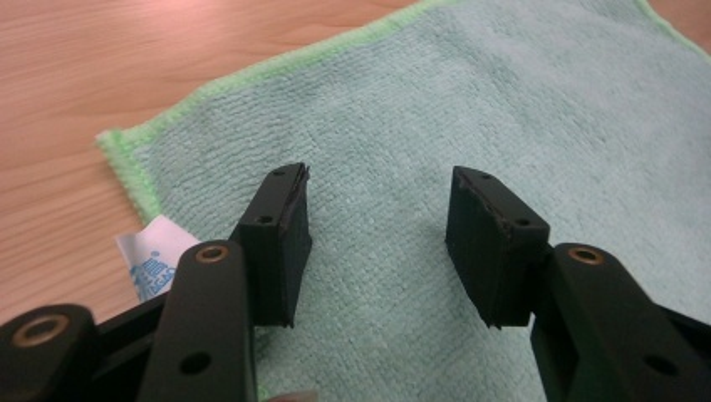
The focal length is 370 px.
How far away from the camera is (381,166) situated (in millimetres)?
109

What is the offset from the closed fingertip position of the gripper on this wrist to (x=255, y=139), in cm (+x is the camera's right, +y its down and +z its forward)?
(-3.5, -1.4, 0.1)

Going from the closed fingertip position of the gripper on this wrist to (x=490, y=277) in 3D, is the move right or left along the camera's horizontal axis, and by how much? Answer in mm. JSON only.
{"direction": "right", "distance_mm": 24}

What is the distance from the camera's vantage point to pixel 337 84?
13.6 centimetres

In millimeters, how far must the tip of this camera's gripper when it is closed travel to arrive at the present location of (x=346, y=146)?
15

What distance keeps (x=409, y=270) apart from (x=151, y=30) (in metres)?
0.126

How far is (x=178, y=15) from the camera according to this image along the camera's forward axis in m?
0.139

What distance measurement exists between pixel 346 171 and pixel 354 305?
0.126ft

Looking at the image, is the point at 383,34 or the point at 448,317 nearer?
the point at 448,317

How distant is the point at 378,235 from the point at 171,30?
0.361 ft

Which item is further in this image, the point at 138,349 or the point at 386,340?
the point at 386,340

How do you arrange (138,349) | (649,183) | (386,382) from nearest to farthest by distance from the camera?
(138,349), (386,382), (649,183)

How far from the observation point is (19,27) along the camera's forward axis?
124 millimetres

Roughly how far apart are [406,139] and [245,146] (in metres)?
0.050

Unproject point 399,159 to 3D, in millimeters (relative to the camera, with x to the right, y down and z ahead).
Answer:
(14, -13, 112)

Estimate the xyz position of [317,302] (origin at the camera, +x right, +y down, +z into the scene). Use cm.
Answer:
(-0.9, 2.5, 8.9)

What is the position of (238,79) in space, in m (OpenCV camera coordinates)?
(-0.041, -0.043, 0.128)

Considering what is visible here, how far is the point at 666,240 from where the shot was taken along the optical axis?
0.117 m

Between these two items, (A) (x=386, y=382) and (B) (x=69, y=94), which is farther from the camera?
(B) (x=69, y=94)

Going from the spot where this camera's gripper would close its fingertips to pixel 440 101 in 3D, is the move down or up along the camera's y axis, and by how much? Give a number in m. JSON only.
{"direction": "up", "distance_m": 0.032}

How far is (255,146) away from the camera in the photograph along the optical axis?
0.107m

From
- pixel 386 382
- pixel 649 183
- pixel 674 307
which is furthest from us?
pixel 649 183

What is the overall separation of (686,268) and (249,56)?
0.164 m

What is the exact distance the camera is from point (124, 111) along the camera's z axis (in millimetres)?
118

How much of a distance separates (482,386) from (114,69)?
0.149m

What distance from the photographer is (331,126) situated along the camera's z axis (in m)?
0.116

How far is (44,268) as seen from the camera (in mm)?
94
